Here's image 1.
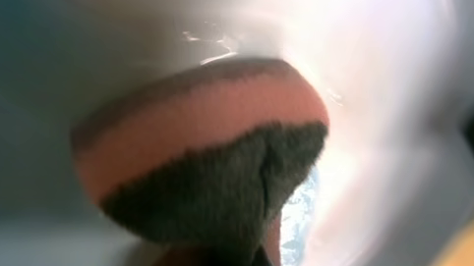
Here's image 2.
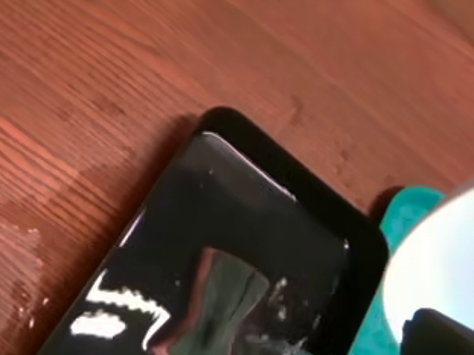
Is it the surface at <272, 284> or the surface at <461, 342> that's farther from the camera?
the surface at <272, 284>
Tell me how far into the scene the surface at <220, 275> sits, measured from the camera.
approx. 14.9 in
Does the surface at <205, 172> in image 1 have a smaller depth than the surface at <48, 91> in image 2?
yep
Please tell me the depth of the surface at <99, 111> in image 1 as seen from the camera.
approx. 3.0 in
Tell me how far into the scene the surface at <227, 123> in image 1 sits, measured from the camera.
approx. 3.1 in
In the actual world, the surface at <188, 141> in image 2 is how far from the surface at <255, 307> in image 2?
approx. 5.4 in
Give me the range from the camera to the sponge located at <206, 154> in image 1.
approx. 3.1 in
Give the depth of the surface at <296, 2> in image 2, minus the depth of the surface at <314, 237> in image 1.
13.9 in
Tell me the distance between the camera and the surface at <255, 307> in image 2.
approx. 15.2 in
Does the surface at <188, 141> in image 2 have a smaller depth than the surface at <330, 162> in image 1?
nope
